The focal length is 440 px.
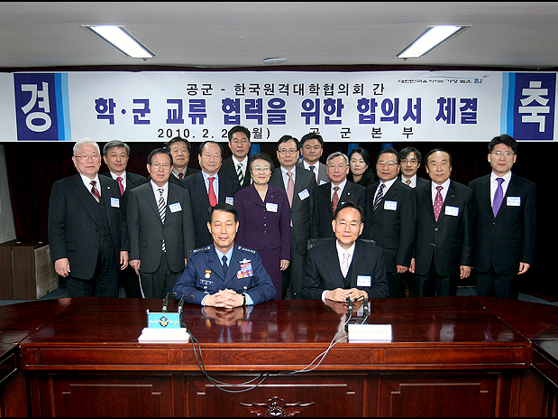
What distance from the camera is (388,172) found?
3.68 m

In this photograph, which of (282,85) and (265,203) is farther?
(282,85)

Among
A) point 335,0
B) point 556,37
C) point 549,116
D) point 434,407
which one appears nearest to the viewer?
point 434,407

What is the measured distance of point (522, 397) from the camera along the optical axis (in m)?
2.05

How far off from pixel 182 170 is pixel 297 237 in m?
1.28

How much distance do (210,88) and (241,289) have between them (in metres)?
2.56

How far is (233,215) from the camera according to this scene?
258 cm

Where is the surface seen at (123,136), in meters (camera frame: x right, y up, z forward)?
(-1.56, 0.73, 4.45)

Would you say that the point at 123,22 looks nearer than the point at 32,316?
No

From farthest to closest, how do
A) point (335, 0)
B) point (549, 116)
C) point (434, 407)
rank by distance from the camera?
1. point (549, 116)
2. point (335, 0)
3. point (434, 407)

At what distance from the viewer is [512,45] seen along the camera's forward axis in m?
3.77

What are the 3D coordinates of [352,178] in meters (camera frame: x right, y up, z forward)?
(0.78, 0.33, 4.65)

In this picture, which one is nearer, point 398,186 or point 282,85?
point 398,186

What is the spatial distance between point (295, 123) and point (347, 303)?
2.48 meters

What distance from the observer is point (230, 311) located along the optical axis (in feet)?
7.66

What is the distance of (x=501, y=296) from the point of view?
3.38 meters

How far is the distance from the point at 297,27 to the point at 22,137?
304 centimetres

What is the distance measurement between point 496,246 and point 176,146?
2.86 meters

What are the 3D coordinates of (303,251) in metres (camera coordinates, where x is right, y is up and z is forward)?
(0.21, -0.36, 3.79)

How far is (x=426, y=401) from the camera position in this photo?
2.05 meters

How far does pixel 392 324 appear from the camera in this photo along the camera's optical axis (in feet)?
7.08

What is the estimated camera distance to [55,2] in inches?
107

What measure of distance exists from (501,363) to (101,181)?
2.99m
